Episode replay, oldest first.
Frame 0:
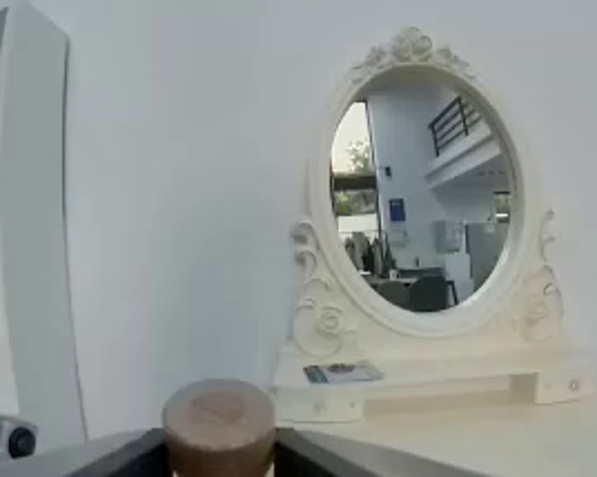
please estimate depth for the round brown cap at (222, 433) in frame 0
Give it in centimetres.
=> 8.4
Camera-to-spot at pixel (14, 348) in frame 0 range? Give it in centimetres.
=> 59.6
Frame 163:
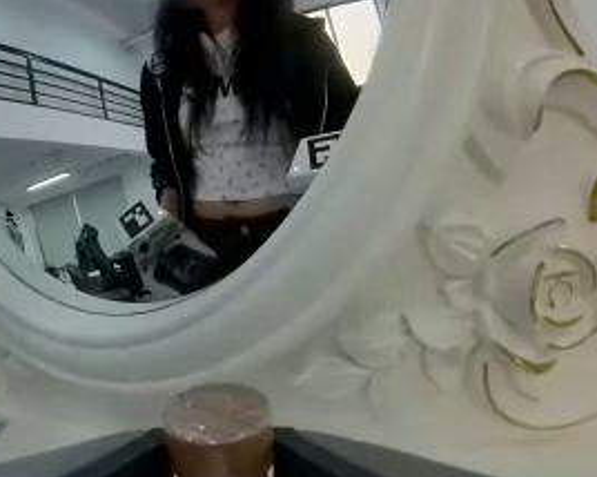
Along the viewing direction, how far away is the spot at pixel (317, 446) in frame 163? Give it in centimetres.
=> 8.6
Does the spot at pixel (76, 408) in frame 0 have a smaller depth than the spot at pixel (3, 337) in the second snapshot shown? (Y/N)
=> N
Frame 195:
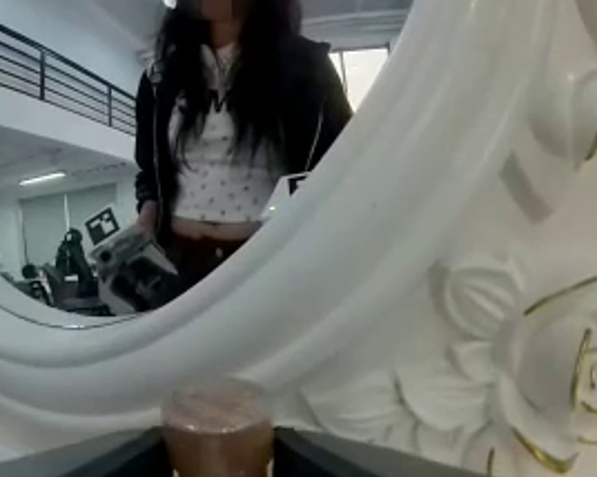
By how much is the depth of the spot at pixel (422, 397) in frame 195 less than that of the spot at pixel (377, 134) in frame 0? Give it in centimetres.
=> 72.1
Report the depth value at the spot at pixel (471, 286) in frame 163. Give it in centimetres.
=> 15.0
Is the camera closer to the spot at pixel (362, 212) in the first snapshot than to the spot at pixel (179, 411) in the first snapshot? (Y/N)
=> N
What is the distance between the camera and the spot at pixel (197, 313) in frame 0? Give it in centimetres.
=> 81.5
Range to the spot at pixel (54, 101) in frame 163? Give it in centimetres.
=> 392.8
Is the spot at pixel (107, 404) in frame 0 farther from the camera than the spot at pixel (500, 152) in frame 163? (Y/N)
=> Y
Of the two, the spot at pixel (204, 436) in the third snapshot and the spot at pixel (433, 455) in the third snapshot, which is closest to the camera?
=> spot at pixel (204, 436) in the third snapshot
